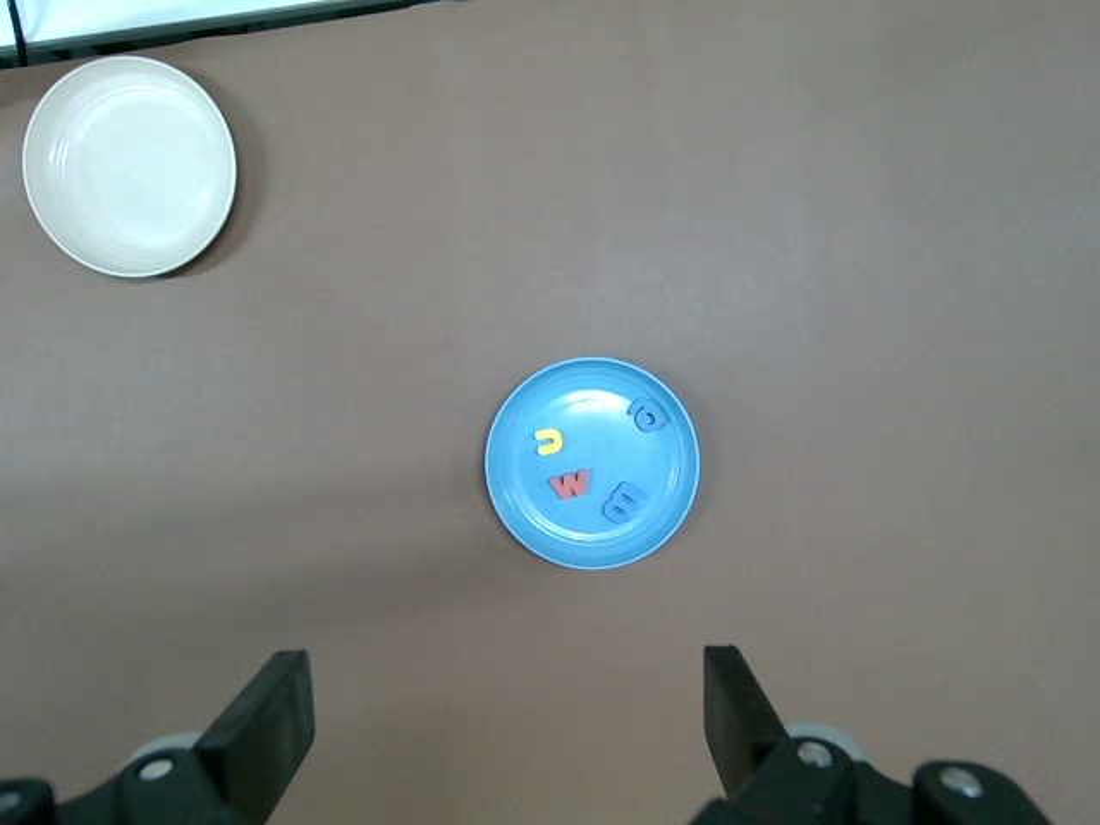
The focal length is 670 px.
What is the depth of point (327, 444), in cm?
64.4
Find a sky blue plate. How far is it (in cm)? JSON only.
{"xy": [593, 399], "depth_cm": 63.3}
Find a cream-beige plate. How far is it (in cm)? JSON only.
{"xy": [129, 241], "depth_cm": 62.8}
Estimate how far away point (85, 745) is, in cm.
66.9
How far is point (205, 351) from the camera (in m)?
0.64
